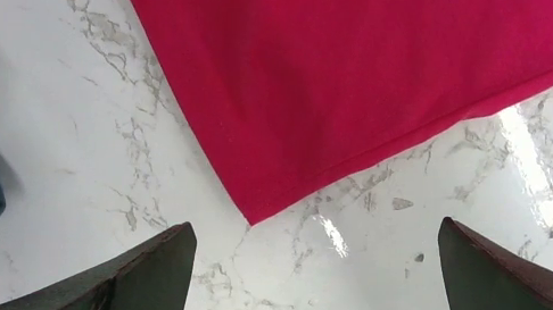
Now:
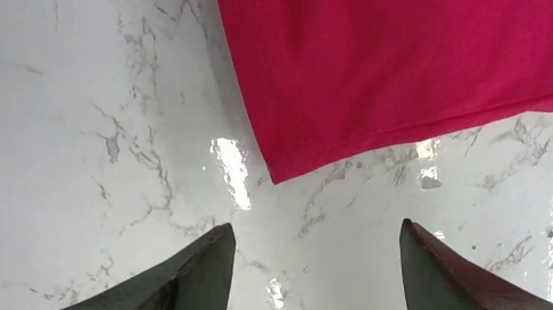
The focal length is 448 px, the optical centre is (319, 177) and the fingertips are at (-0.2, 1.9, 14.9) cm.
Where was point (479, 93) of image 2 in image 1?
[410, 113]
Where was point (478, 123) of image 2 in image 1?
[419, 140]
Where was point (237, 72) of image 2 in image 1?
[197, 137]
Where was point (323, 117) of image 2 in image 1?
[280, 163]
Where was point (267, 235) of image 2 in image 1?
[268, 274]
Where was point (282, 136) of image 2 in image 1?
[248, 184]
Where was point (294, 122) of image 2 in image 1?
[256, 171]
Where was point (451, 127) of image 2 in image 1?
[395, 149]
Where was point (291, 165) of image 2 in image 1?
[262, 207]
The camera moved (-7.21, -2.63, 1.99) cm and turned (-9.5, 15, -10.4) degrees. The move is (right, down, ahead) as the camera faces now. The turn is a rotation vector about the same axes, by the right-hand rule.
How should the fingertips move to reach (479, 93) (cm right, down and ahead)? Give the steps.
Same point in image 1: (410, 113)
Lens distortion: small
With the camera's turn undone = (410, 113) rotated by (9.5, -15, 10.4) degrees = (310, 44)
Shift in x = 310 − 479 = -169 px
Pixels from centre = 310 − 319 = -9 px
Depth = (focal length × move right − pixels from centre × move ahead) ÷ shift = (448 × (-7.21) − (-9) × 1.99) ÷ (-169) = (-3230.08 − (-17.91)) ÷ (-169) = -3212.17 ÷ (-169) = 19.0 cm
Right of the camera = (x − centre x) × depth ÷ focal length = (479 − 319) × 19.0 ÷ 448 = 6.8 cm
Down from the camera = (y − centre y) × depth ÷ focal length = (93 − 177) × 19.0 ÷ 448 = -3.6 cm
Offset = (right, down, depth) − fingertips = (6.8, -3.6, 19.0) − (-0.2, 1.9, 14.9) = (7.0, -5.5, 4.1) cm
Between the fingers? no
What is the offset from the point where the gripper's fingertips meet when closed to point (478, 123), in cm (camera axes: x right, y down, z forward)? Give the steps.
Same point in image 1: (419, 140)
Lens distortion: small
With the camera's turn undone = (419, 140) rotated by (9.5, -15, 10.4) degrees = (313, 74)
Shift in x = 313 − 478 = -165 px
Pixels from centre = 313 − 319 = -6 px
Depth = (focal length × move right − pixels from centre × move ahead) ÷ shift = (448 × (-7.21) − (-6) × 1.99) ÷ (-165) = (-3230.08 − (-11.94)) ÷ (-165) = -3218.14 ÷ (-165) = 19.5 cm
Right of the camera = (x − centre x) × depth ÷ focal length = (478 − 319) × 19.5 ÷ 448 = 6.9 cm
Down from the camera = (y − centre y) × depth ÷ focal length = (123 − 177) × 19.5 ÷ 448 = -2.4 cm
Offset = (right, down, depth) − fingertips = (6.9, -2.4, 19.5) − (-0.2, 1.9, 14.9) = (7.1, -4.3, 4.6) cm
Between the fingers? no
